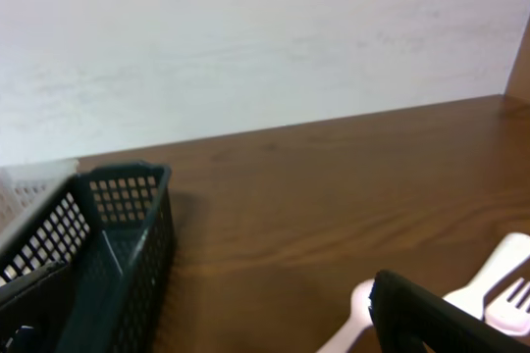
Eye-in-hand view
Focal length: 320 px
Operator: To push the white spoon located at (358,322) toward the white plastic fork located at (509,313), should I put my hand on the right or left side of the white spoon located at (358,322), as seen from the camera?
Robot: Left
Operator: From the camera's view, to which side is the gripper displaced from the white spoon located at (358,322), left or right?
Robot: Left
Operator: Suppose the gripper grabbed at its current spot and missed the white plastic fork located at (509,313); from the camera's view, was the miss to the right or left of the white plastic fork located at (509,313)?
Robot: Left
